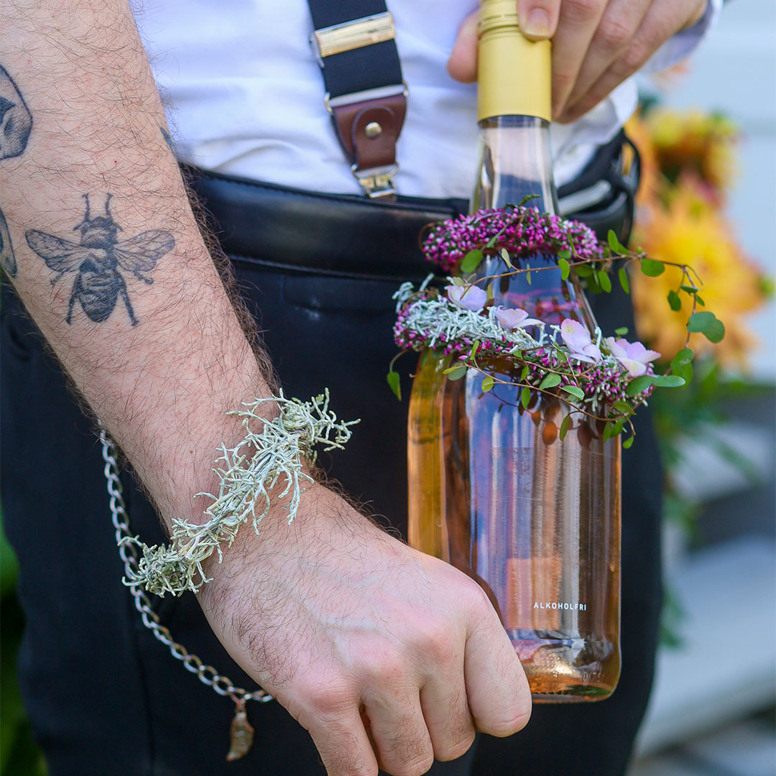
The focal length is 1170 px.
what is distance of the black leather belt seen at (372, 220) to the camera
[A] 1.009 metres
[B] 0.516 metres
[B]
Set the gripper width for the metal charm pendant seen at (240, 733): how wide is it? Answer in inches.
0.4 inches.
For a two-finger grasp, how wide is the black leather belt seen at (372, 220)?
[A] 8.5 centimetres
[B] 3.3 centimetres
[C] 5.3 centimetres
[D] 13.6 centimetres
[B]
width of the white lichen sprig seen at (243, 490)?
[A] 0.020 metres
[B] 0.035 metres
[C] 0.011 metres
[B]
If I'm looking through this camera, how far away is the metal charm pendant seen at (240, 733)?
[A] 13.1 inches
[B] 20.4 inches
[B]
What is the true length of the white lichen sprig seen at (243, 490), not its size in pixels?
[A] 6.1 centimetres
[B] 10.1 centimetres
[B]
